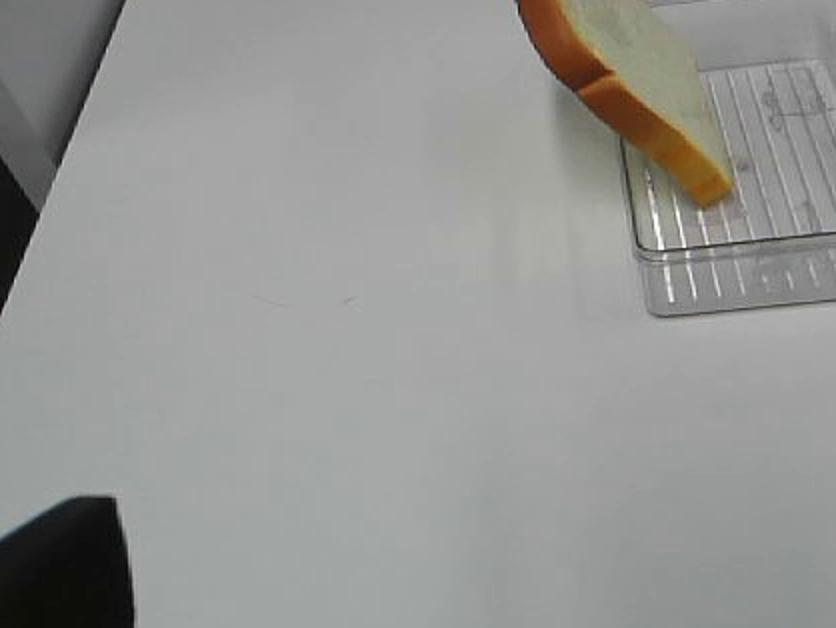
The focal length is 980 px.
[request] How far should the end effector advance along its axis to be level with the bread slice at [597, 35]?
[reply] 13.5in
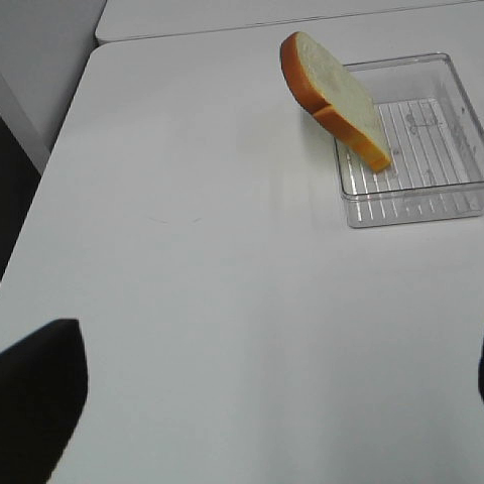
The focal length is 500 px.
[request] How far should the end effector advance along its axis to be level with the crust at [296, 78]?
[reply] 13.1in
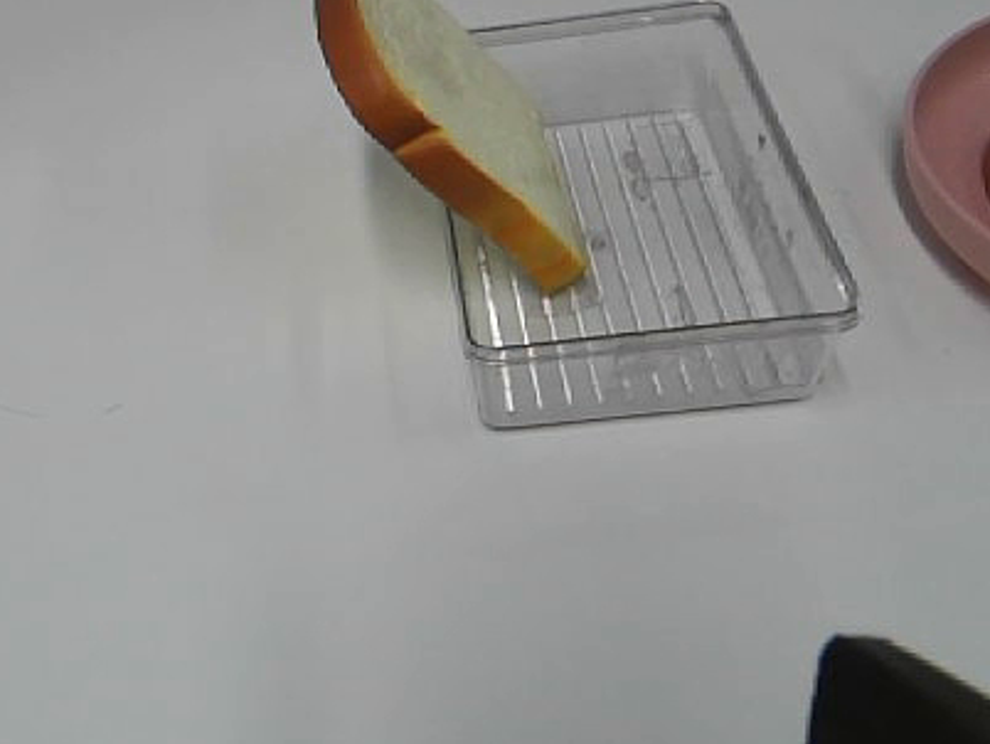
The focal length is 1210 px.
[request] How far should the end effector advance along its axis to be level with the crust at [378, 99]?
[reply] 12.9in
